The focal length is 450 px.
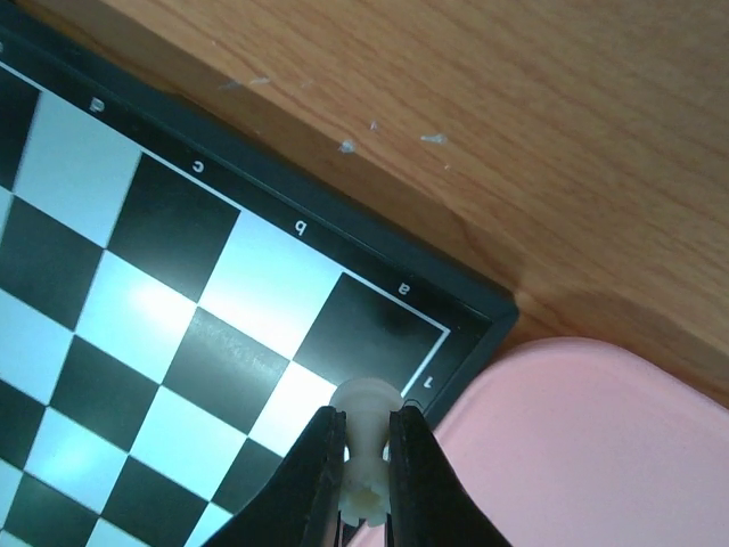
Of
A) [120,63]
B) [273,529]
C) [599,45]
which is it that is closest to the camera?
[273,529]

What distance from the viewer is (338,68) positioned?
0.122 meters

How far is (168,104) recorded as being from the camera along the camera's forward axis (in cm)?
11.6

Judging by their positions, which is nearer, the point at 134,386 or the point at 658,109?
the point at 658,109

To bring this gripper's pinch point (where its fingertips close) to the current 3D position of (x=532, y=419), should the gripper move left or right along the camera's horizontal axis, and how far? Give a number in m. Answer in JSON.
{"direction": "right", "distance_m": 0.050}

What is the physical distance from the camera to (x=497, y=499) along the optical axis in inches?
5.73

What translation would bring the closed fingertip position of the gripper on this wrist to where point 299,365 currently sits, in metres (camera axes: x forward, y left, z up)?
(0.034, 0.020, 0.007)

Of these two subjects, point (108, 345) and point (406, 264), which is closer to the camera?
point (406, 264)

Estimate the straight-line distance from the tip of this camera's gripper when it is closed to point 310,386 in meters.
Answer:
0.039

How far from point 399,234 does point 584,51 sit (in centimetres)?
6.5

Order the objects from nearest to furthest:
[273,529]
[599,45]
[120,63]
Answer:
[273,529], [599,45], [120,63]

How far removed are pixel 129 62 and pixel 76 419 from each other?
11.6cm

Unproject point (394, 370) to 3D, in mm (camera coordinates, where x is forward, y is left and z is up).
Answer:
(125, -8, -27)

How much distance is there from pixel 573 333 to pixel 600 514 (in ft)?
0.205

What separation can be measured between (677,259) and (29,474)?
0.222 metres

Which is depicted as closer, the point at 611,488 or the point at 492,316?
the point at 492,316

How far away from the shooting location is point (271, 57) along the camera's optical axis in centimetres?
12.4

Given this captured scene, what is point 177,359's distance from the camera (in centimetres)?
13.5

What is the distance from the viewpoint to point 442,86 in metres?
0.119

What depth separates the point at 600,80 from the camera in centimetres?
11.2

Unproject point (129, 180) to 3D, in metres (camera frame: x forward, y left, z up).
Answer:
(0.122, 0.065, 0.025)

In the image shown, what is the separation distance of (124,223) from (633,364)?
145 mm

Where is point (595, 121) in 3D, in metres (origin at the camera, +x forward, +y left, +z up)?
(0.115, -0.060, 0.039)

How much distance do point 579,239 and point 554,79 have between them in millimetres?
43

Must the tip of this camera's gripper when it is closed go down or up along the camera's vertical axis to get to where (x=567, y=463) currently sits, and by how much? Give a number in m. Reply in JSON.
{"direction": "down", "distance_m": 0.026}

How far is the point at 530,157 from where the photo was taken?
0.393ft

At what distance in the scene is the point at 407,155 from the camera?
0.410 ft
